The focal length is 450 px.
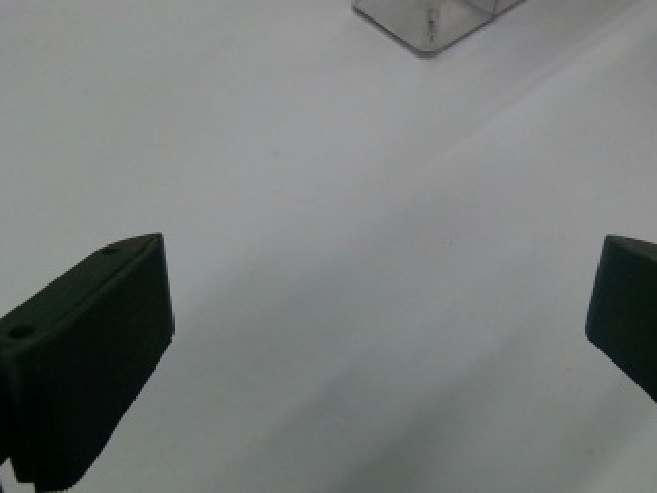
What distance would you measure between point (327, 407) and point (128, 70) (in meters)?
0.189

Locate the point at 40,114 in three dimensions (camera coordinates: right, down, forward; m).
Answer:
(-0.136, -0.063, 0.215)

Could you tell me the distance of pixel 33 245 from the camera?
17.8cm

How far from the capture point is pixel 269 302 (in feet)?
0.507

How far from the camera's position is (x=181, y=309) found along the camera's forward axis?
0.157 m

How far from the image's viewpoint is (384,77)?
7.92 inches

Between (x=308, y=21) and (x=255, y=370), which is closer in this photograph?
(x=255, y=370)

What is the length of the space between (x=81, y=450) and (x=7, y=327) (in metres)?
0.022

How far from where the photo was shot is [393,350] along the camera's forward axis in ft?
0.463

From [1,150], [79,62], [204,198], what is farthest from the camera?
[79,62]

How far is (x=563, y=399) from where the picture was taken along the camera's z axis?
0.128m

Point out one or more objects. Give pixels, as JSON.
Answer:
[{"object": "clear box", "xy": [436, 21]}]

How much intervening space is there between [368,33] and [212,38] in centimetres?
7.9

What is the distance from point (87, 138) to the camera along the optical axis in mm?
203

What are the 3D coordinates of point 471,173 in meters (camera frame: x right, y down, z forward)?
(0.055, -0.028, 0.170)

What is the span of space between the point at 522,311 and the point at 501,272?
0.015 m

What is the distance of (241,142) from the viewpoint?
19.2 cm

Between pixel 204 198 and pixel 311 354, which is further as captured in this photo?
pixel 204 198
